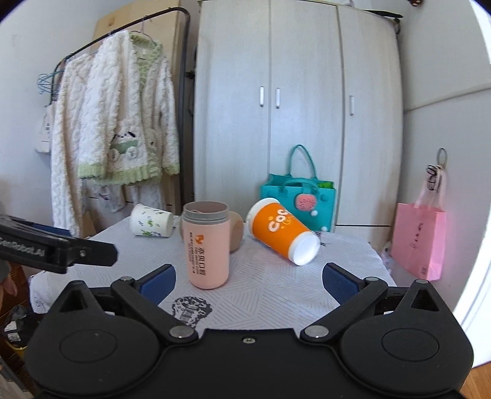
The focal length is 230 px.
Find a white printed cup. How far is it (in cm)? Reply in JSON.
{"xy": [150, 222], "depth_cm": 43.7}
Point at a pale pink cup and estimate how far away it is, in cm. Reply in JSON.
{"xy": [205, 219], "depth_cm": 26.6}
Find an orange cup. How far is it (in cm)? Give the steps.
Position in the image: (270, 222)
Endpoints: (252, 206), (312, 260)
Size in pixels = √((312 - 252)² + (260 - 206)²) = 81 px
True size ≈ 15.5 cm
Depth = focal length × true size / size in pixels = 230 × 15.5 / 81 = 44.0 cm
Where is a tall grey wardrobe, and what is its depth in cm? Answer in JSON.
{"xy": [287, 74], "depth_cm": 90.2}
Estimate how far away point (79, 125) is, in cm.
73.2
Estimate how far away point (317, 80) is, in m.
0.900
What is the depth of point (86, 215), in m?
1.269
